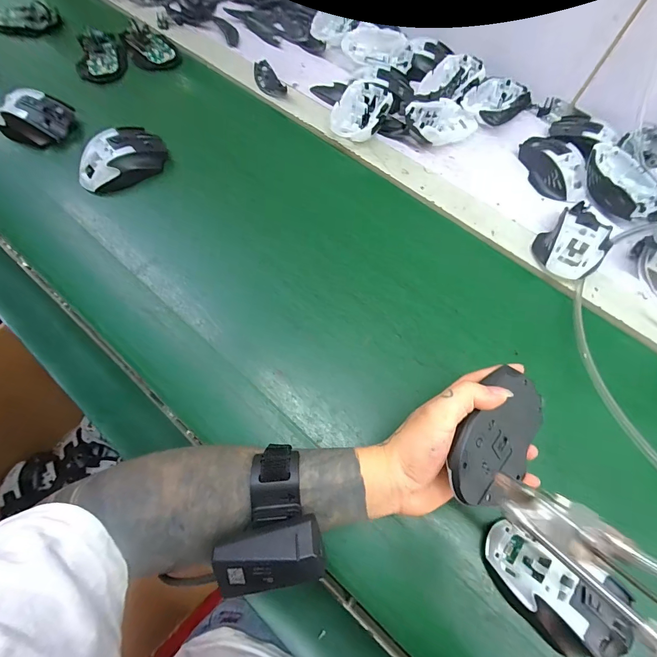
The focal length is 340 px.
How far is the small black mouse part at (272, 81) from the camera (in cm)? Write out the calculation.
Endpoints: (255, 62), (283, 98)
Actual size ≈ 7.4 cm
Size in pixels = √((283 - 255)² + (98 - 62)²) = 46 px
Distance = focal length · actual size / size in pixels = 340 · 7.4 / 46 = 54.7 cm
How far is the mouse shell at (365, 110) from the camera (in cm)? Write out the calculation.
Endpoints: (377, 84), (343, 138)
Actual size ≈ 9.5 cm
Size in pixels = √((377 - 343)² + (138 - 84)²) = 64 px
Distance = focal length · actual size / size in pixels = 340 · 9.5 / 64 = 50.5 cm
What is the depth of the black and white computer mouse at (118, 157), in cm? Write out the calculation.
Endpoints: (79, 161), (167, 161)
Actual size ≈ 11.8 cm
Size in pixels = 167 - 79 = 88 px
Distance = focal length · actual size / size in pixels = 340 · 11.8 / 88 = 45.6 cm
